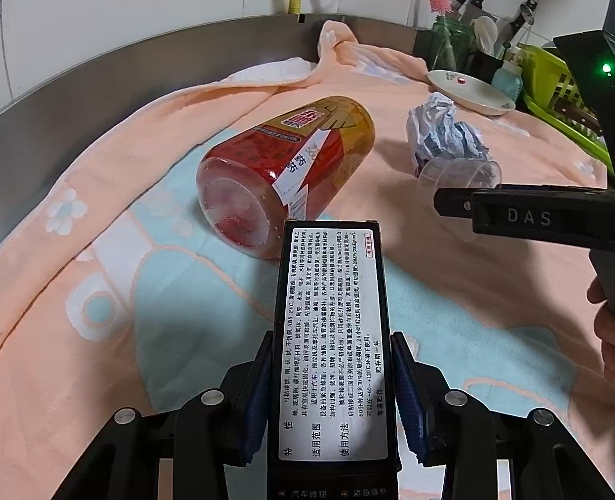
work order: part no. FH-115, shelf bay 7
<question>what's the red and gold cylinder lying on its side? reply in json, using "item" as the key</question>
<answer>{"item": "can"}</answer>
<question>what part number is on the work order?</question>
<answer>the part number is FH-115.</answer>
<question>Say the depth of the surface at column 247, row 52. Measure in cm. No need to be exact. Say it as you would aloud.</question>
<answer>thirty-six centimetres</answer>
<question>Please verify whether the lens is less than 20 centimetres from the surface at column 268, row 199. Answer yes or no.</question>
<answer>yes</answer>
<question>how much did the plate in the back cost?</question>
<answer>i can't tell what the plate cost from a photo.</answer>
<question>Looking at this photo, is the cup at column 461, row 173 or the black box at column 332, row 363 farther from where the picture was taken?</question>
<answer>the cup</answer>
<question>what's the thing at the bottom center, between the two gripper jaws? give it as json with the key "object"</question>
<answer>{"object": "black box with a white text label"}</answer>
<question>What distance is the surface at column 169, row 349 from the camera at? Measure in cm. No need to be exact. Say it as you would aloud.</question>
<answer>fourteen centimetres</answer>
